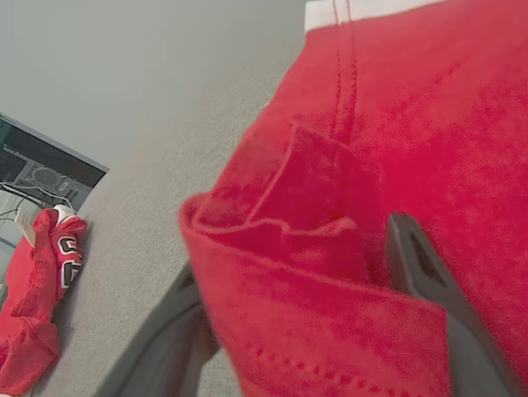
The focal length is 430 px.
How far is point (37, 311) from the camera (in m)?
0.334
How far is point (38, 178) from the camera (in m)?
1.334
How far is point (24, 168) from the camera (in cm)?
131.4
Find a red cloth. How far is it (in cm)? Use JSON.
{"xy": [16, 357], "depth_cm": 30.6}
